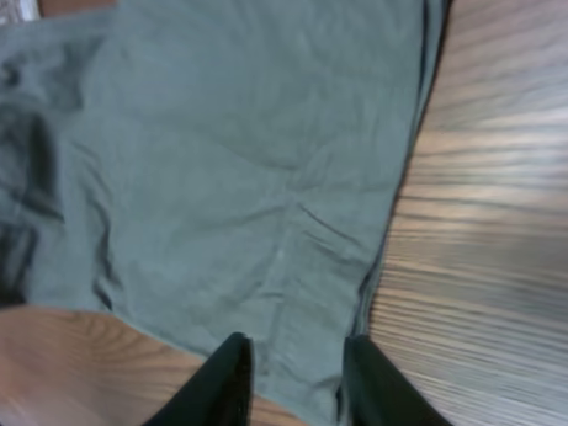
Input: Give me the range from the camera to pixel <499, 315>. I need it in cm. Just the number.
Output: 18.6
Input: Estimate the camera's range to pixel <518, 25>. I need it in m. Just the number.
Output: 0.166
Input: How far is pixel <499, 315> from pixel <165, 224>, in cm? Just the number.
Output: 25.0
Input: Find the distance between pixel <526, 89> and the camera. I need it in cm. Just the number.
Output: 16.7
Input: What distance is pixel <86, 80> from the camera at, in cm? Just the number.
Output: 36.9
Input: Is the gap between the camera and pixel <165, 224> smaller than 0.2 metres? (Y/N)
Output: N
